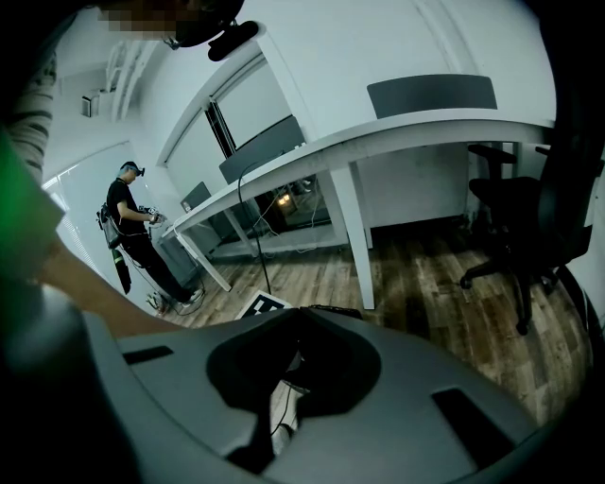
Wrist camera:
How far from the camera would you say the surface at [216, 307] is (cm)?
108.1cm
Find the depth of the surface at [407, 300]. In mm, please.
598mm
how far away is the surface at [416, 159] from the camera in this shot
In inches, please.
26.7in
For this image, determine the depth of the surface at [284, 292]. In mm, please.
973mm
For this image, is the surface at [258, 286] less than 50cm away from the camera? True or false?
false
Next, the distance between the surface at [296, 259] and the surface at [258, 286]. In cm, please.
39.7cm
